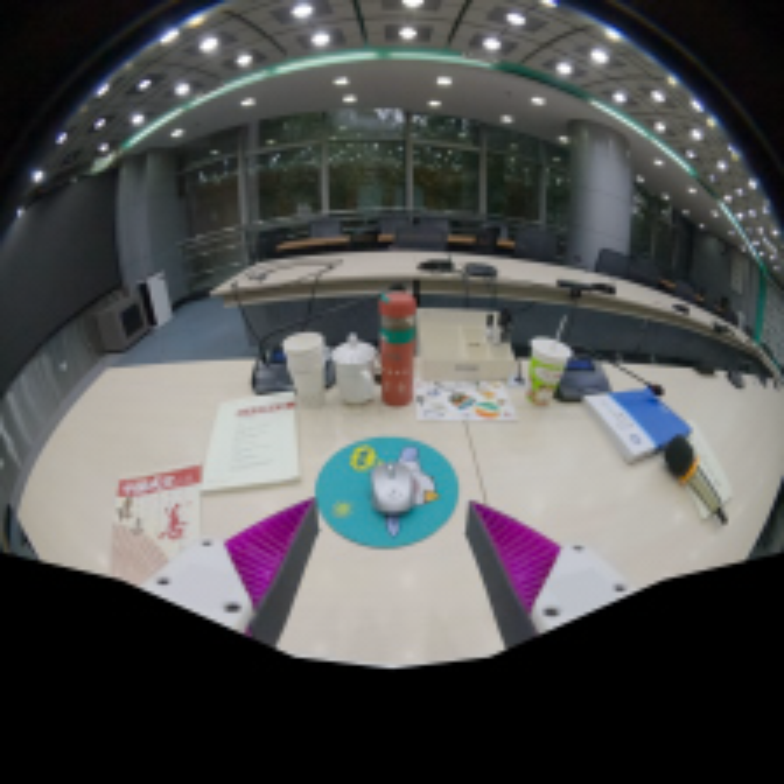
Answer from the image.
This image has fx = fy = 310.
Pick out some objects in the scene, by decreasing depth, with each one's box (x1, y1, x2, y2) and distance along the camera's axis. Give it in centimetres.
1. beige box: [416, 308, 514, 382]; 72.1 cm
2. sticker sheet: [416, 382, 518, 420]; 64.6 cm
3. white ceramic teapot: [332, 332, 374, 402]; 56.7 cm
4. white paper cup: [284, 332, 326, 410]; 55.8 cm
5. white paper cup: [525, 336, 570, 406]; 54.4 cm
6. red tumbler bottle: [378, 290, 416, 406]; 52.2 cm
7. cream paper notebook: [203, 392, 301, 490]; 52.1 cm
8. blue book: [584, 388, 690, 462]; 51.2 cm
9. teal round mouse pad: [315, 438, 458, 550]; 45.2 cm
10. silver computer mouse: [371, 462, 416, 514]; 41.6 cm

